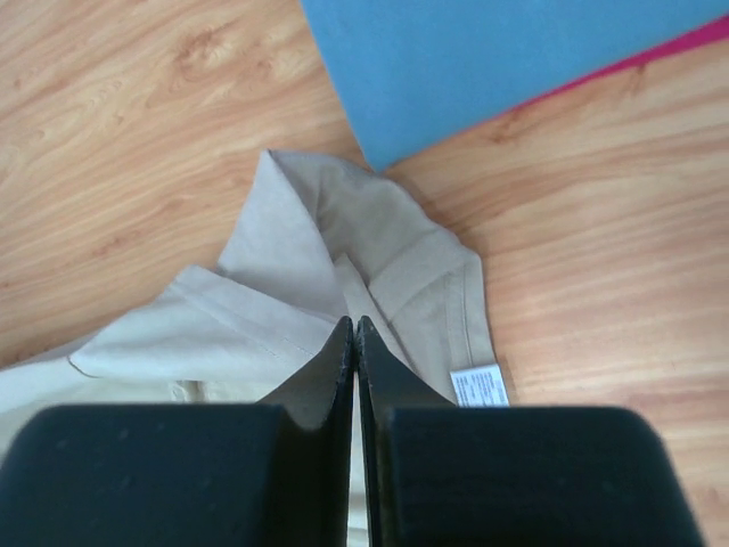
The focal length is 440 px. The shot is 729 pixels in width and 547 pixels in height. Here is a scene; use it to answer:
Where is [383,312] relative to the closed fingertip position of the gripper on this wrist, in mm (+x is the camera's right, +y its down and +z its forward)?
(16, 6, 130)

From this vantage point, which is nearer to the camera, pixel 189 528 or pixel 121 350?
pixel 189 528

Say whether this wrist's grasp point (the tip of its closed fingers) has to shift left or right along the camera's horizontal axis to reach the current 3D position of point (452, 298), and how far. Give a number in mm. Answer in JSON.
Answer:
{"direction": "right", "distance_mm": 57}

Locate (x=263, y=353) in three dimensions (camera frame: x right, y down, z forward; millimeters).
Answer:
(-60, 51, 275)

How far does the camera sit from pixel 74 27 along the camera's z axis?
35.6 cm

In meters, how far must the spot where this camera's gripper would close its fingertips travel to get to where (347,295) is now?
0.126

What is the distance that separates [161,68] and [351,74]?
172 millimetres

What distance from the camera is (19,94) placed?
1.250ft

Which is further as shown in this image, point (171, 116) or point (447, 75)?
point (171, 116)

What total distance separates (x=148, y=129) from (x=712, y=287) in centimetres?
37.8

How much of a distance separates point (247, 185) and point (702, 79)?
26.8cm

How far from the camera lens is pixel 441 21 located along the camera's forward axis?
0.742ft

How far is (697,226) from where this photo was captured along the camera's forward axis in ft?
0.729

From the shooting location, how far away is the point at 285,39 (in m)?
0.293

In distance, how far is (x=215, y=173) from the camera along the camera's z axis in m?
0.316

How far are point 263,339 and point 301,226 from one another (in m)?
0.074

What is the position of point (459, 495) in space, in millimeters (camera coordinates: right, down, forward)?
(7, 16, 31)

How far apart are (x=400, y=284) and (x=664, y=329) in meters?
0.143

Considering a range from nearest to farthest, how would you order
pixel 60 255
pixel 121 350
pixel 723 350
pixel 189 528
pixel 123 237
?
pixel 189 528 → pixel 723 350 → pixel 121 350 → pixel 123 237 → pixel 60 255

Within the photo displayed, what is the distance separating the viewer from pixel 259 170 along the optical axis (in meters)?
0.280

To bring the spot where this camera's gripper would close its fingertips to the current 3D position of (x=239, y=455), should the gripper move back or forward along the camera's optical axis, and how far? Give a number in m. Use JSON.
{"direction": "back", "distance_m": 0.117}

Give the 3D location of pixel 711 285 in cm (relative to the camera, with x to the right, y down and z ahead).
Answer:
(17.9, 0.7, 22.2)

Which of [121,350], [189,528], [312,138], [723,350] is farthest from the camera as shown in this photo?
[121,350]

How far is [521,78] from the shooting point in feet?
0.712

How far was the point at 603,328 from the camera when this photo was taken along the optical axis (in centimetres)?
24.0

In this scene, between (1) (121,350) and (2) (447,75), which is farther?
(1) (121,350)

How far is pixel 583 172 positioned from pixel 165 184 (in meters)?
0.285
